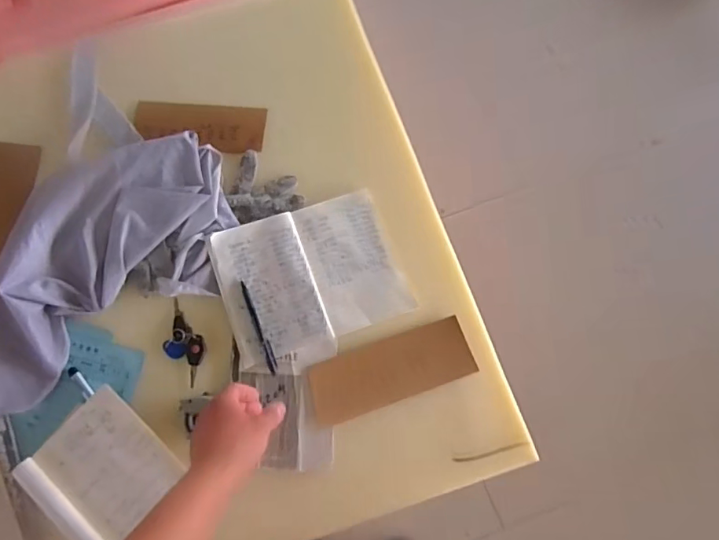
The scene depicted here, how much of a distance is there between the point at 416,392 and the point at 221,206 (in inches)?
15.18

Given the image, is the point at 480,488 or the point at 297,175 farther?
the point at 480,488

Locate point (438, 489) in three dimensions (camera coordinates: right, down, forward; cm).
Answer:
(10.1, 29.4, 73.0)

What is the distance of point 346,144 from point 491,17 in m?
1.014

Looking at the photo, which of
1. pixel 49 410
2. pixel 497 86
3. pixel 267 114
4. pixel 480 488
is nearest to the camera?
pixel 49 410

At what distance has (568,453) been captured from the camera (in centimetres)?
154.8

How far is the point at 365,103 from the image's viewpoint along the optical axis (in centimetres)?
80.2

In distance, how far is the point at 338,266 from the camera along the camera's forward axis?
0.748m

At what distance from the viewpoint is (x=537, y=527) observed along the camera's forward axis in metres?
1.479

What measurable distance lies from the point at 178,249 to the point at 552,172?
1.169 meters

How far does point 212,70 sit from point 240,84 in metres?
0.056

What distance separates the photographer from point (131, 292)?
0.691m

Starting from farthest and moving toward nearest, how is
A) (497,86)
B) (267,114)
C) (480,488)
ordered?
(497,86)
(480,488)
(267,114)

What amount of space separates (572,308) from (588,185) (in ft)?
1.118

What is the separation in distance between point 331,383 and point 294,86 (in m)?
0.464

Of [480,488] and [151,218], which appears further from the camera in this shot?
[480,488]

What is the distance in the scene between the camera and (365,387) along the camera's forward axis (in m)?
0.732

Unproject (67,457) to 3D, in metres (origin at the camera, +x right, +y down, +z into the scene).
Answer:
(-0.381, 0.245, 0.633)

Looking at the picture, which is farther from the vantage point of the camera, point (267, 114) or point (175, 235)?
point (267, 114)

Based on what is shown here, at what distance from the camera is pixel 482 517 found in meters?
1.387

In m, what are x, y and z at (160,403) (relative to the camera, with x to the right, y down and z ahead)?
(-0.272, 0.181, 0.675)

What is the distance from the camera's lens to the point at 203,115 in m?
0.774

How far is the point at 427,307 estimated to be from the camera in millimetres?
754
